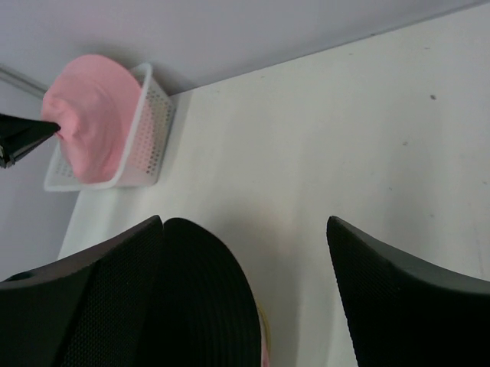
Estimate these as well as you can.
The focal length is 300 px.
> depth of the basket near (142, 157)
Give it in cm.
56.7
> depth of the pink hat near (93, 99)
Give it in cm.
52.4
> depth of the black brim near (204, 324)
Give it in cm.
26.4
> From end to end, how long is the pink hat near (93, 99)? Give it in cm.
21.8
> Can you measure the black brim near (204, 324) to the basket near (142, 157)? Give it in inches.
15.3
